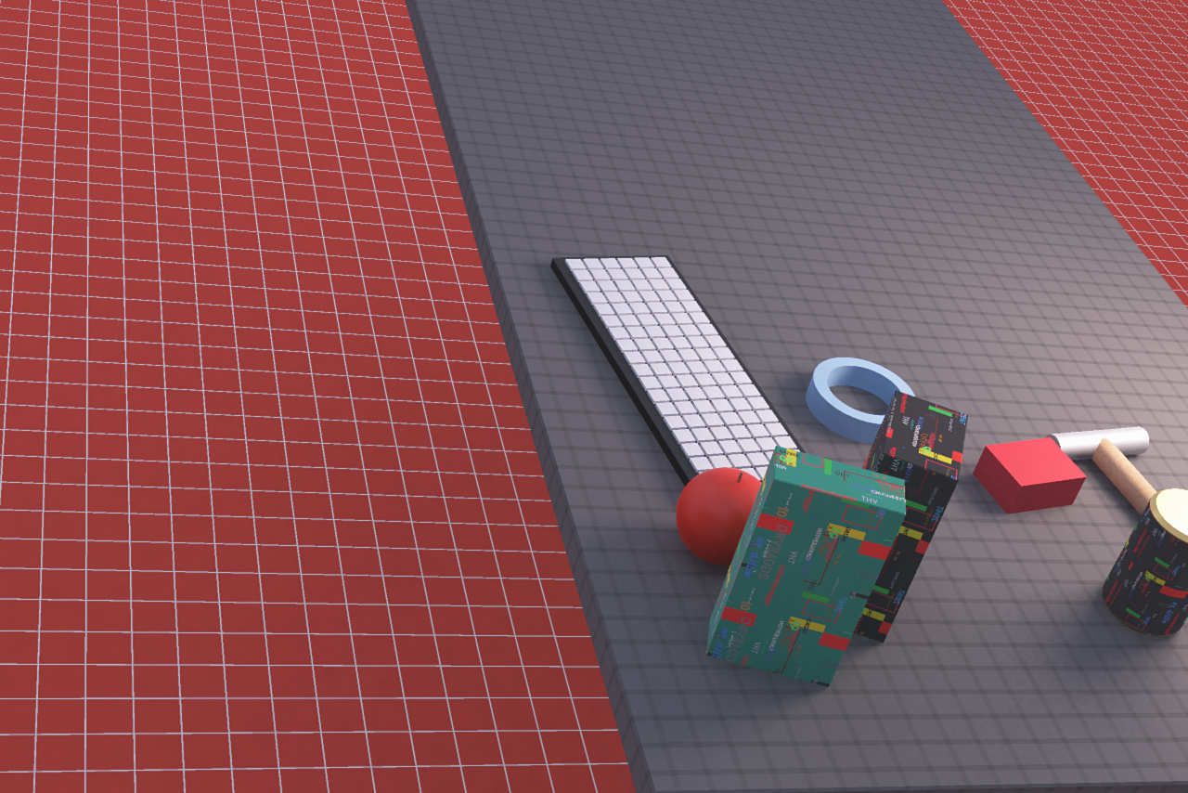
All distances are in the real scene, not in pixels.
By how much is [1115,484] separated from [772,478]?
54.9cm

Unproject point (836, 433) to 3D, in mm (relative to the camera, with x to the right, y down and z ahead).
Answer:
(226, 34, 1649)

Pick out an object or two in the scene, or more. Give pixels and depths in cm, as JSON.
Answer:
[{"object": "keyboard", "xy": [675, 364], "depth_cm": 164.6}, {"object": "hammer", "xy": [1112, 458], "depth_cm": 168.3}]

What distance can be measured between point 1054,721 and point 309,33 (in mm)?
2801

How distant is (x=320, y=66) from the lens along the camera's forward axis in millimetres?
3708

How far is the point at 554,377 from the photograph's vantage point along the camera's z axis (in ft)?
5.29

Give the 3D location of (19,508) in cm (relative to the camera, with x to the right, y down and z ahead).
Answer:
(-80.3, 15.6, 247.1)

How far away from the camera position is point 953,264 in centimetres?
196.3

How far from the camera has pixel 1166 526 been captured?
57.62 inches

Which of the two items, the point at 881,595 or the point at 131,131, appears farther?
the point at 131,131

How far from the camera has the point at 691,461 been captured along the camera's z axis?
1.53m

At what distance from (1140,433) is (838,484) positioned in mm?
572

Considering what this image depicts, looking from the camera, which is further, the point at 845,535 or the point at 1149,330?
the point at 1149,330

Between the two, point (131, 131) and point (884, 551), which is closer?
point (884, 551)

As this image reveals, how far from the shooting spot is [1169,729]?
4.684 feet

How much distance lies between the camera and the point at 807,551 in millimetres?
1297

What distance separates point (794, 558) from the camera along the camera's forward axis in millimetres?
1302

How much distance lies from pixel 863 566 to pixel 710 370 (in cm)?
39.3
